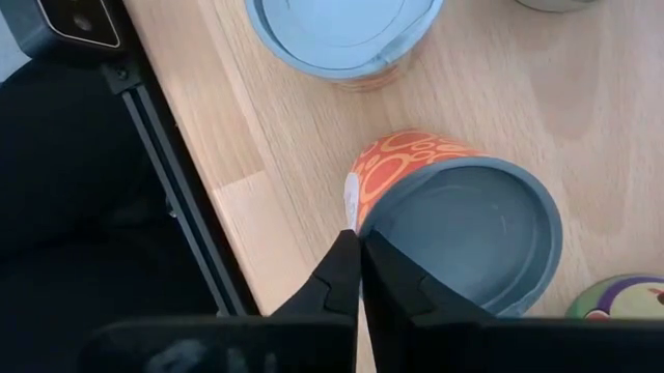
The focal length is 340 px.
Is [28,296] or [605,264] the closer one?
[605,264]

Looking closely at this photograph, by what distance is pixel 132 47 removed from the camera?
0.223m

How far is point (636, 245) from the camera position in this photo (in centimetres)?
14.9

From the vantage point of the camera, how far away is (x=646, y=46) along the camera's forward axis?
0.443ft

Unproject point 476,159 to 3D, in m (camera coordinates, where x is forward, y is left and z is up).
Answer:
(0.096, -0.042, 0.007)

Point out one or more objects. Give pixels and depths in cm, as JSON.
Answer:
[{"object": "orange-patterned can", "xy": [455, 228], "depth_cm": 10.8}]

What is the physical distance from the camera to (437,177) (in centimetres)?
10.4

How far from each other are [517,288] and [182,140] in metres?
0.224

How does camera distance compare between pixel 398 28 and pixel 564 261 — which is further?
pixel 564 261

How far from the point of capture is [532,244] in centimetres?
10.6

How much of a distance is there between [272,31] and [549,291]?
170mm

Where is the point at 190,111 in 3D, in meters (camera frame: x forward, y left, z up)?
(0.231, 0.097, 0.051)

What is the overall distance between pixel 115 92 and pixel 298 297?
23.7cm

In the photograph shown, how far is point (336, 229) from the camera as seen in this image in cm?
17.4

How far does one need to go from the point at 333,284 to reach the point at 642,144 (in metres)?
0.158

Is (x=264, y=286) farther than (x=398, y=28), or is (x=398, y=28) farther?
(x=264, y=286)

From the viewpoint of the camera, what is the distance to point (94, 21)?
0.200 m

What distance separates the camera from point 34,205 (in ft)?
1.393
